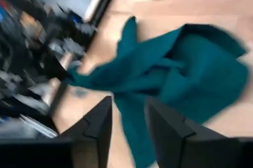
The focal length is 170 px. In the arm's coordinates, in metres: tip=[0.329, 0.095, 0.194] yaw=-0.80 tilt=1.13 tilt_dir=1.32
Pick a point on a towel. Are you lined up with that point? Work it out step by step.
Towel: at (176, 82)
Spot straight below the gripper: (232, 138)
Error right in the image ≈ -0.056 m
Error up in the image ≈ 0.107 m
Image right, in the arm's axes = (cos(yaw), sin(yaw)) = (cos(-0.80), sin(-0.80)) = (0.697, -0.717)
Image up, in the arm's axes = (-sin(yaw), cos(yaw)) = (0.717, 0.697)
Move = error right × image right + error up × image up = -0.056 × (0.697, -0.717) + 0.107 × (0.717, 0.697) = (0.038, 0.115) m
New position = tip + move = (0.329, 0.095) + (0.038, 0.115) = (0.367, 0.210) m
Distance to move = √(0.038² + 0.115²) = 0.121 m
Lined up (within 0.02 m)? 0.121 ≥ 0.02, so no
